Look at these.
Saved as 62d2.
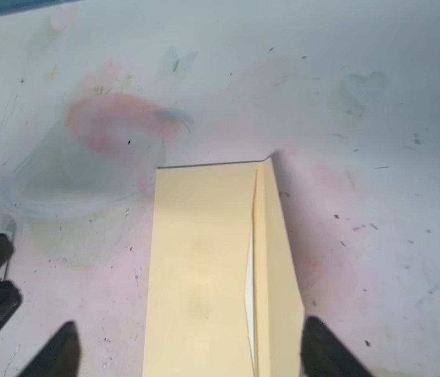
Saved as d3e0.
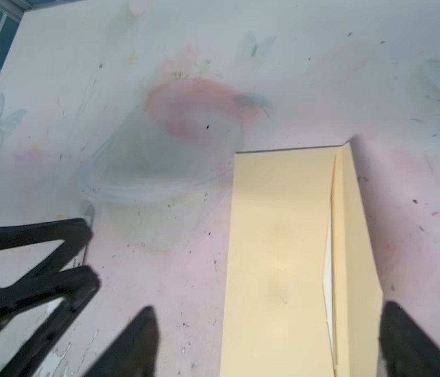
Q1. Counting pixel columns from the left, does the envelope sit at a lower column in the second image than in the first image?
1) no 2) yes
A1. 1)

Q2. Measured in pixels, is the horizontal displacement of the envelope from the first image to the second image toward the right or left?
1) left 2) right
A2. 2)

